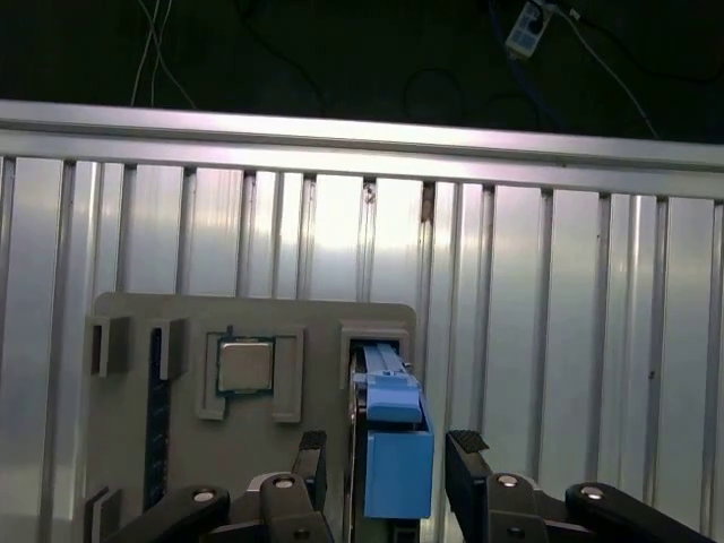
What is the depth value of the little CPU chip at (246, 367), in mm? roughly 278 mm
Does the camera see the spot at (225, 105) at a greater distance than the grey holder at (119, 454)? yes
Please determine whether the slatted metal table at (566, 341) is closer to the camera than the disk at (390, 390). no
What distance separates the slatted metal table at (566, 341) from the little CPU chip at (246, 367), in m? roughly 0.212 m
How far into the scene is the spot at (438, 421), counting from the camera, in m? roughly 0.298 m
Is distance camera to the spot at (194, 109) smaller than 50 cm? no
